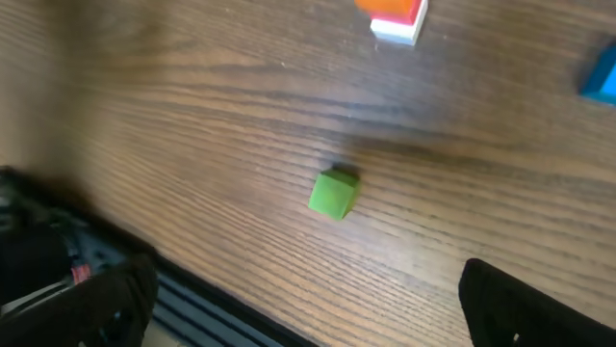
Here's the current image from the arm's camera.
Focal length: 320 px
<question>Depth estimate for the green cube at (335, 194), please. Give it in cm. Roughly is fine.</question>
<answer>21 cm</answer>
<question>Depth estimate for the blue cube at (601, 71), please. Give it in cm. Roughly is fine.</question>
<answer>16 cm</answer>
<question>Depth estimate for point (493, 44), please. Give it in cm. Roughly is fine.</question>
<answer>19 cm</answer>
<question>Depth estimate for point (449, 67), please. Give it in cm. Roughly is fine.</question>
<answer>20 cm</answer>
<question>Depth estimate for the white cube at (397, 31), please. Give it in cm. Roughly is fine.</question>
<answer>19 cm</answer>
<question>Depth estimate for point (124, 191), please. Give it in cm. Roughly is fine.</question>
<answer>32 cm</answer>
